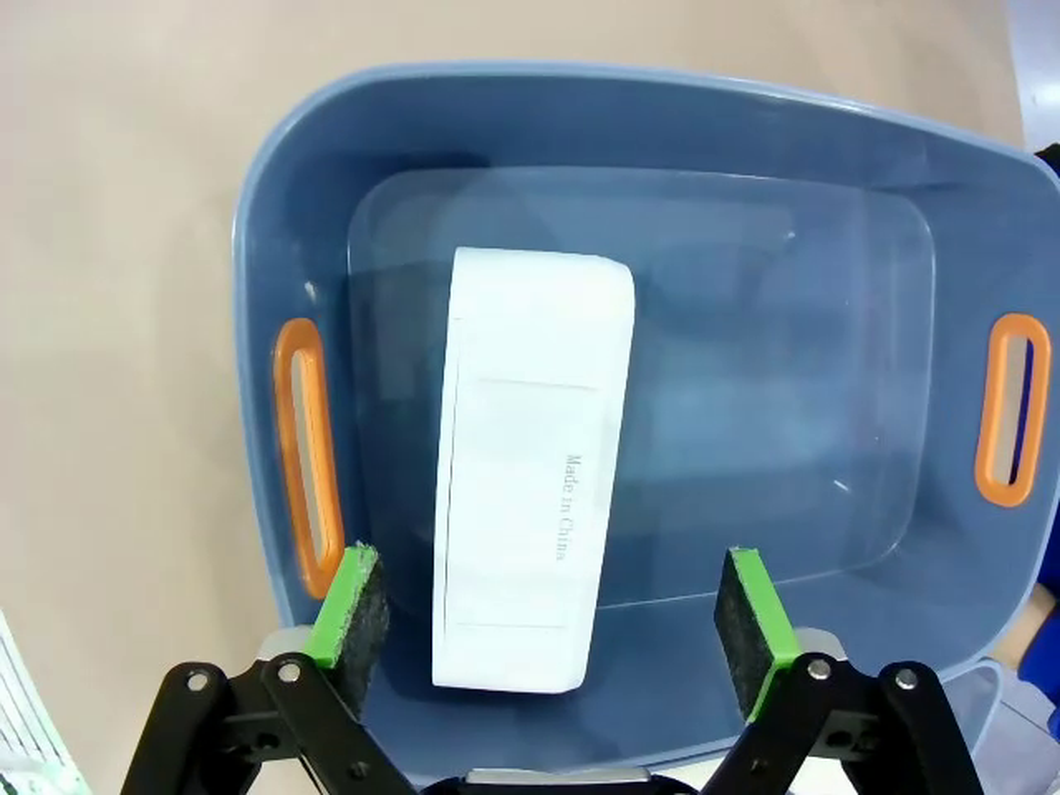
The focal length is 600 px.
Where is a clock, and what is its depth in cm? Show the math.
Pixel: (530, 464)
Edges: (437, 464), (614, 479)
Apparent size = √((614 − 437)² + (479 − 464)²) = 178 px
Actual size ≈ 4.7 cm
Depth = focal length × actual size ÷ apparent size = 600 × 4.7 ÷ 178 = 15.8 cm
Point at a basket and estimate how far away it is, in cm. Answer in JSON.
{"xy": [663, 118], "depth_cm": 15.5}
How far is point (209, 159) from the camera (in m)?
0.202
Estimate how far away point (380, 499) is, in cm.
23.2
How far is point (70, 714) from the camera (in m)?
0.246
